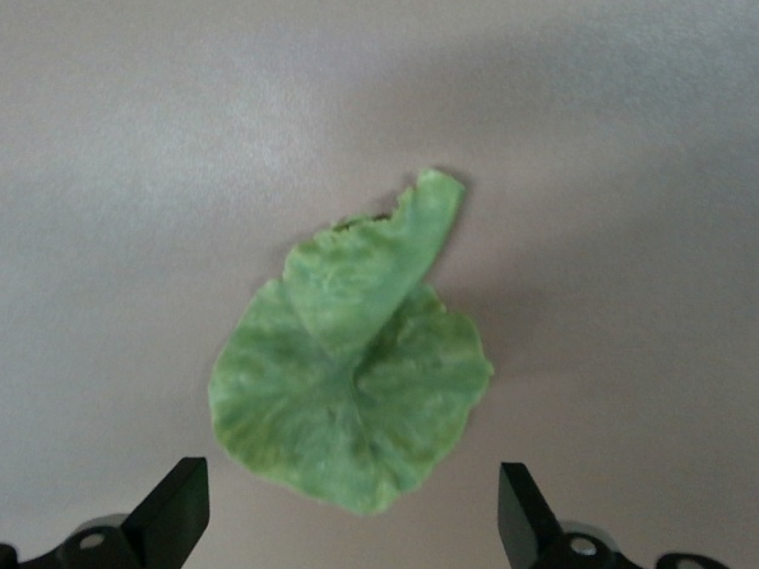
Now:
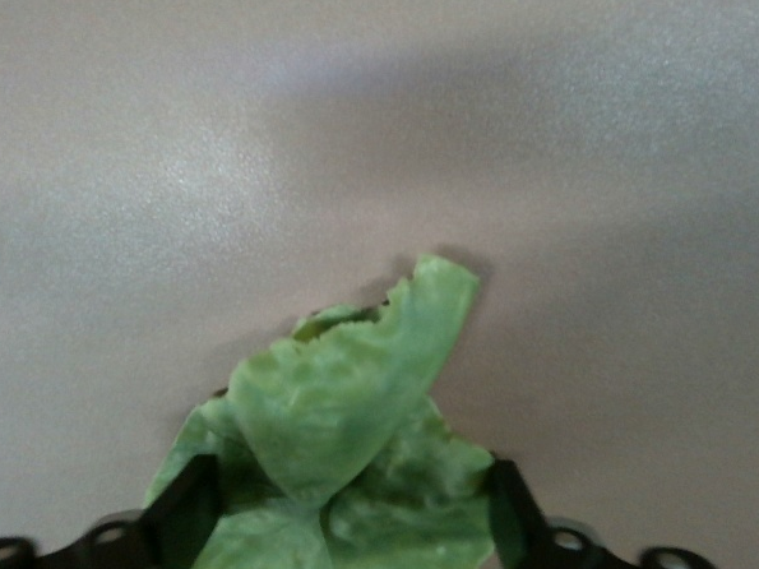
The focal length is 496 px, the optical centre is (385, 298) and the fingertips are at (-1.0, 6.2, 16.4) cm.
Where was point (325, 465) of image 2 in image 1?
[352, 326]
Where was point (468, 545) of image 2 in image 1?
[461, 395]
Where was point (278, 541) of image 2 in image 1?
[316, 396]
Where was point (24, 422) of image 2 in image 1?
[122, 308]
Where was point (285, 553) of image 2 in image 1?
[321, 406]
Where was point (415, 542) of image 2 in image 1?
[420, 394]
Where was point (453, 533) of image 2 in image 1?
[449, 387]
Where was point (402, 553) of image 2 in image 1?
[411, 401]
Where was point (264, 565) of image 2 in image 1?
[305, 417]
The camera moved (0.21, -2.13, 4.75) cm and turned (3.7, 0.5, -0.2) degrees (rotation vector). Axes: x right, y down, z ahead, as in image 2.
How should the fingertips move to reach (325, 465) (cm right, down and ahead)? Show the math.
Same point in image 1: (352, 326)
Lens distortion: small
Without the rotation = (352, 326) rotated by (-3.7, -0.5, 0.2) degrees = (347, 358)
Parallax in y = 358 - 465 = -107 px
Pixels from centre = 358 - 298 = 60 px
Depth = (focal length * move down - pixels from centre * move ahead) / parallax = (496 * (-2.13) - 60 * 4.75) / (-107) = (-1056.48 - 285) / (-107) = -1341.48 / (-107) = 12.5 cm
Right of the camera = (x - centre x) * depth / focal length = (325 - 385) * 12.5 / 496 = -1.5 cm
Down from the camera = (y - centre y) * depth / focal length = (465 - 298) * 12.5 / 496 = 4.2 cm
From the fingertips = (right, down, depth) - fingertips = (-1.5, 4.2, 12.5) - (-1.0, 6.2, 16.4) = (-0.5, -2.0, -3.9) cm
Would the fingertips close on that exact spot? no
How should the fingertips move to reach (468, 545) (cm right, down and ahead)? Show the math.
Same point in image 1: (461, 395)
Lens distortion: small
Without the rotation = (461, 395) rotated by (-3.7, -0.5, 0.2) degrees = (457, 429)
Parallax in y = 429 - 545 = -116 px
Pixels from centre = 429 - 298 = 131 px
Depth = (focal length * move down - pixels from centre * move ahead) / parallax = (496 * (-2.13) - 131 * 4.75) / (-116) = (-1056.48 - 622.25) / (-116) = -1678.73 / (-116) = 14.5 cm
Right of the camera = (x - centre x) * depth / focal length = (468 - 385) * 14.5 / 496 = 2.4 cm
Down from the camera = (y - centre y) * depth / focal length = (545 - 298) * 14.5 / 496 = 7.2 cm
From the fingertips = (right, down, depth) - fingertips = (2.4, 7.2, 14.5) - (-1.0, 6.2, 16.4) = (3.4, 1.0, -1.9) cm
Would the fingertips close on that exact spot? maybe
